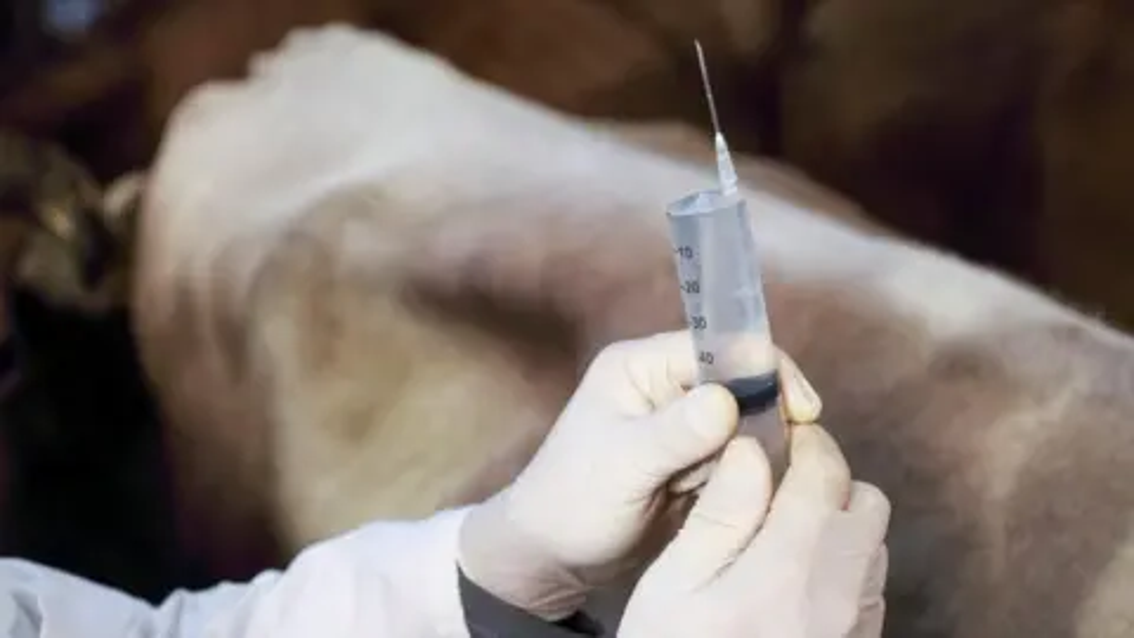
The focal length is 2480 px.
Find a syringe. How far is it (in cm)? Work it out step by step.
Pixel: (728, 298)
Endpoints: (700, 48), (776, 478)
Apparent span = √((776 − 700)² + (478 − 48)²) = 437 px
Physical span ≈ 15.8 cm
Depth = focal length × physical span / apparent span = 2480 × 15.8 / 437 = 89.7 cm
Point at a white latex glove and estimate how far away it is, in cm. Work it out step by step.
Pixel: (608, 473)
Endpoints: (485, 587), (787, 360)
Apparent span = √((787 − 485)² + (587 − 360)²) = 378 px
Physical span ≈ 14.7 cm
Depth = focal length × physical span / apparent span = 2480 × 14.7 / 378 = 96.4 cm
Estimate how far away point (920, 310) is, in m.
1.084
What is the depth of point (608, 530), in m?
0.952
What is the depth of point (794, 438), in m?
0.908
